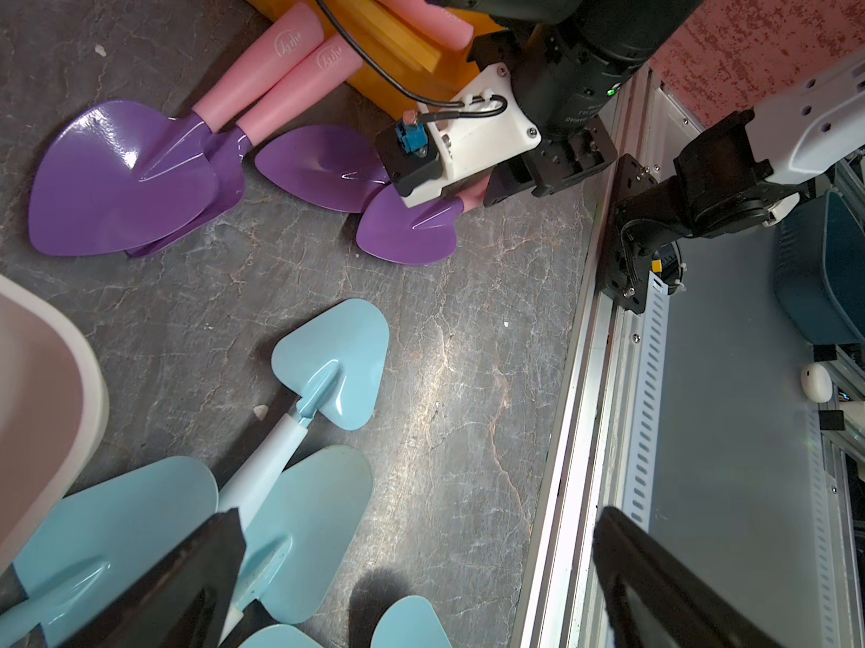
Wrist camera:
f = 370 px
**What's the remaining forward stroke to the pink handle at (291, 39)? Round it.**
approx. 23 cm

**I'm aiming for the pink handle at (291, 39): left or right from here?**
left

